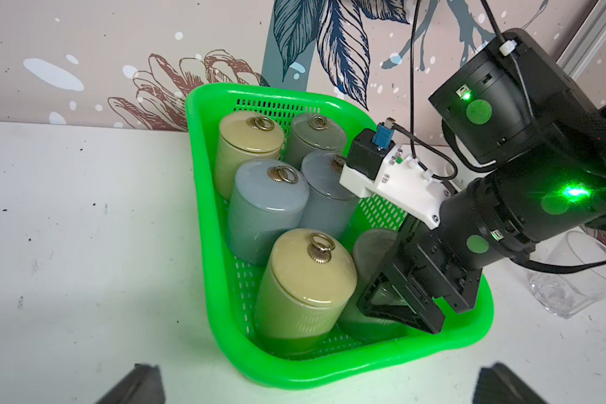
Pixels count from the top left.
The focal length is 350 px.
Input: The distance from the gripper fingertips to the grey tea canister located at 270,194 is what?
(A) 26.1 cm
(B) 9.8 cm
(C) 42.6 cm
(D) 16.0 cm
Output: A
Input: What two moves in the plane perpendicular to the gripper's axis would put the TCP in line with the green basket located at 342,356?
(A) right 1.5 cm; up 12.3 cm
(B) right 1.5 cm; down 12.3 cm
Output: B
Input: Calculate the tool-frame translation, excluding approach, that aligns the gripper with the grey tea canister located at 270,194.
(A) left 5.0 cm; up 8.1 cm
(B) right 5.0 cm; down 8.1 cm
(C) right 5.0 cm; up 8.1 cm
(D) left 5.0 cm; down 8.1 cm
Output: D
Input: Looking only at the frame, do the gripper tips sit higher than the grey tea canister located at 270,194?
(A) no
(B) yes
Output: A
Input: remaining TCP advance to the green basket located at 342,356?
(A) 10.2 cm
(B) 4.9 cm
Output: A
